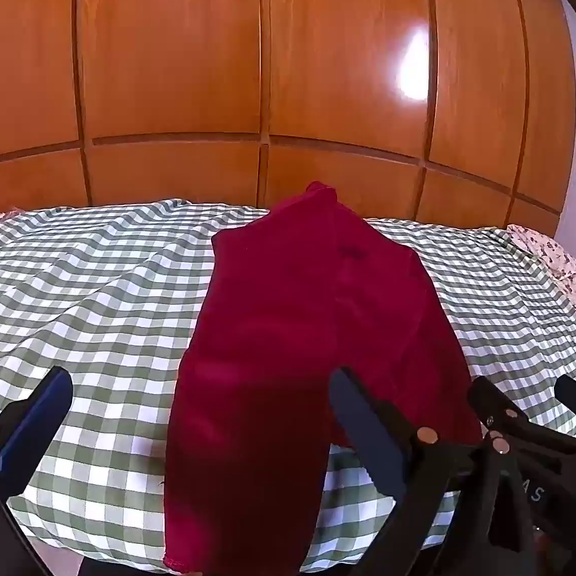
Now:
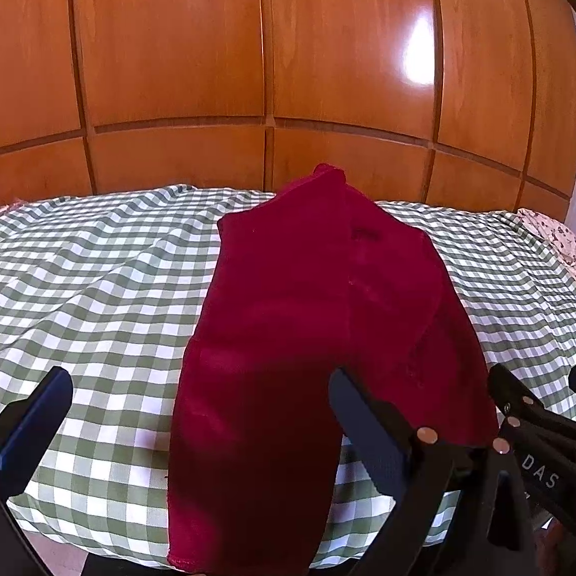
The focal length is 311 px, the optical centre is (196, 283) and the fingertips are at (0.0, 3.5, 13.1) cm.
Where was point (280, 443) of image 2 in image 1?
[269, 452]
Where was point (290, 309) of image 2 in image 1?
[279, 326]
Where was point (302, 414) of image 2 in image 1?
[290, 425]
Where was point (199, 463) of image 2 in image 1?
[195, 470]
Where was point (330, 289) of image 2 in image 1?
[316, 308]
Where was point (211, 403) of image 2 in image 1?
[206, 413]
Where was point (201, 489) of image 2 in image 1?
[197, 494]
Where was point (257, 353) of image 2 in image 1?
[249, 366]
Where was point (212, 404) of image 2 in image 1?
[207, 414]
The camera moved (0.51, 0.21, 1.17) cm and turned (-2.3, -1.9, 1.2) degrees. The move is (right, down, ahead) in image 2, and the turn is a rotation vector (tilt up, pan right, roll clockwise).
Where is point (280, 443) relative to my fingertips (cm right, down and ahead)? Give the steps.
Match in image 1: (269, 452)
Lens distortion: too large to triangulate
Estimated depth ≈ 15.5 cm
Right of the camera ≈ 4.7 cm
Down from the camera ≈ 9.1 cm
Offset = (right, down, depth) - fingertips = (4.7, 9.1, 15.5) - (0.0, 3.5, 13.1) = (4.7, 5.6, 2.4) cm
Is that point where the fingertips would close? no
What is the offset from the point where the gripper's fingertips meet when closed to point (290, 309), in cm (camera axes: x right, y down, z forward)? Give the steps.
Match in image 1: (279, 326)
Lens distortion: small
Without the rotation = (279, 326) rotated by (2.3, 1.9, -1.2) degrees = (290, 312)
Parallax in y = 312 - 309 = 3 px, too small to triangulate
Estimated depth ≈ 22.5 cm
Right of the camera ≈ 7.0 cm
Down from the camera ≈ 1.9 cm
Offset = (right, down, depth) - fingertips = (7.0, 1.9, 22.5) - (0.0, 3.5, 13.1) = (7.0, -1.6, 9.4) cm
Is that point where the fingertips would close? no
